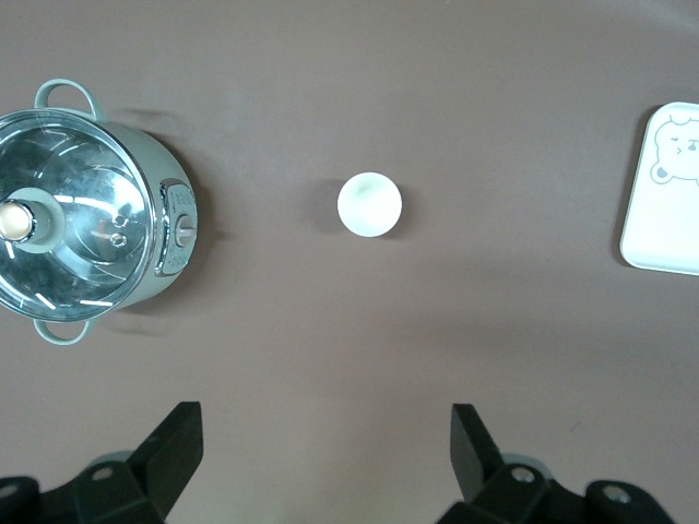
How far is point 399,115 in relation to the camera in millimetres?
575

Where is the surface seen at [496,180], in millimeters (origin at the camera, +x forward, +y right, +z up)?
(582, 198, 119)

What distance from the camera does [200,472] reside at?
669 millimetres

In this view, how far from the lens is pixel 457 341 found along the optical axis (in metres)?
0.619

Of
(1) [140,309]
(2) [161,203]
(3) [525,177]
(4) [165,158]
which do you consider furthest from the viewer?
(1) [140,309]

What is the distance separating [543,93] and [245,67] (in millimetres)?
404

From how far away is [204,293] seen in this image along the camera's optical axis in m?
0.624

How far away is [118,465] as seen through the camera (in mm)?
109

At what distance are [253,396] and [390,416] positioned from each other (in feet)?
0.689

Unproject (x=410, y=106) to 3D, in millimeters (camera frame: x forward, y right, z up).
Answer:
(573, 77, 218)

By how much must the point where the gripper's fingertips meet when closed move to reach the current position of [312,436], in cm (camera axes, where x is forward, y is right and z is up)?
(48.7, -5.1, -19.9)

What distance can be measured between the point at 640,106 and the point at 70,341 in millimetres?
794

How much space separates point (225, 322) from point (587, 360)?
1.756 feet

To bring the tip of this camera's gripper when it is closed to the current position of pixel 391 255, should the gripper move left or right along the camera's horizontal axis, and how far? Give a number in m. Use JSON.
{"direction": "right", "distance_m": 0.065}

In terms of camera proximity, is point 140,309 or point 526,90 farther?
point 140,309

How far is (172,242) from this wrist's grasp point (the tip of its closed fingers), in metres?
0.412

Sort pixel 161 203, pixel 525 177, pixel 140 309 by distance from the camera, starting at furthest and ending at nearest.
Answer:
1. pixel 140 309
2. pixel 525 177
3. pixel 161 203

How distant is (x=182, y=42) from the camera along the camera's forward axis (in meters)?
0.572

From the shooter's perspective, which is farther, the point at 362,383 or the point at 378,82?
the point at 362,383

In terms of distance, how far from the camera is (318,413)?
0.645 m

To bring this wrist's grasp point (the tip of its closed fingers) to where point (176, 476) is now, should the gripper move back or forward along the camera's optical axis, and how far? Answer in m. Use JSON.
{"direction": "back", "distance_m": 0.034}

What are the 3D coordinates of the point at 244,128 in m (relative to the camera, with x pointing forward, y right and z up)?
(0.586, -0.151, 0.193)

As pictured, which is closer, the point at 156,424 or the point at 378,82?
the point at 378,82

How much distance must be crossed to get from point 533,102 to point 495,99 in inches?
2.02

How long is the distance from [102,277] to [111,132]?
0.594 ft

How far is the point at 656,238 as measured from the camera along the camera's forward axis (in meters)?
0.578

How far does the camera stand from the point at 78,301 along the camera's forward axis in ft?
1.681
